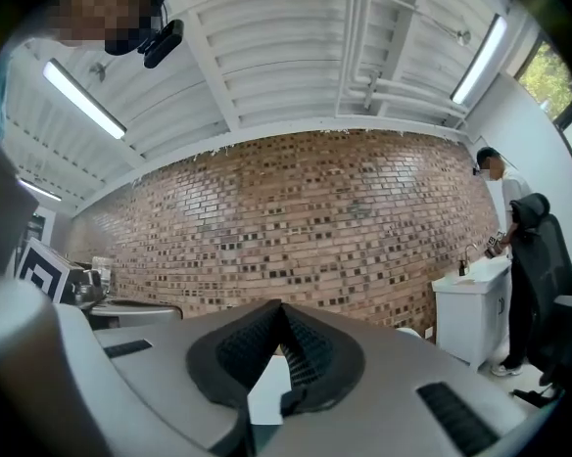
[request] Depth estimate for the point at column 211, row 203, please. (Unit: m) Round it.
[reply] Looks like 1.3 m.
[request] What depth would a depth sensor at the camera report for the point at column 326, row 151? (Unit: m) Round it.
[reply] I'd estimate 1.3 m.
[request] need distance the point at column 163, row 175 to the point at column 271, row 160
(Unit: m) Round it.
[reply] Estimated: 1.4 m.
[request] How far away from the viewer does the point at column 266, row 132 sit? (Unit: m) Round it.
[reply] Roughly 1.4 m from the viewpoint.
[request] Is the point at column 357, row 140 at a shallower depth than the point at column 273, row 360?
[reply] no
